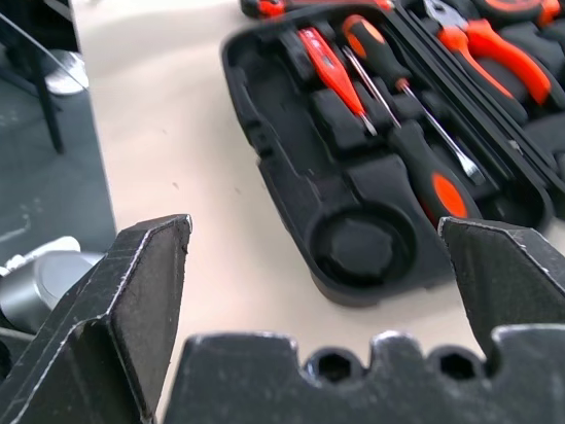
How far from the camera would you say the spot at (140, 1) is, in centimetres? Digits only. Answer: 42.0
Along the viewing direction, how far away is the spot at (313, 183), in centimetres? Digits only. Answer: 24.2
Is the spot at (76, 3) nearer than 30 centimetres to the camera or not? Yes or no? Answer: no
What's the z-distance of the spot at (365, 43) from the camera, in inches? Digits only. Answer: 12.2
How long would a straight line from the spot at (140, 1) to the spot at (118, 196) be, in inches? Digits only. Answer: 10.0
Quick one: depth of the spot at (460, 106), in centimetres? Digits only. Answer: 26.3
